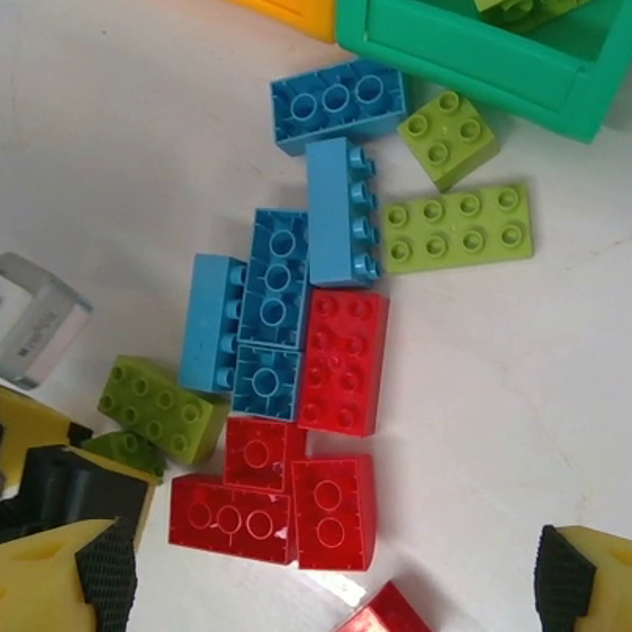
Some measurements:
Verify: width of the lime brick at (144, 401) > 8 centimetres? Return a boolean. False
Not the length, the width: how wide is the lime green lego at (481, 226) (cm)? A rough figure will do. 3
Say the depth of the lime green lego at (481, 226). Report lengths in cm. A rough figure will do. 26
From the camera, how far is the lime brick at (144, 401) (cm)? A rough figure will do. 31
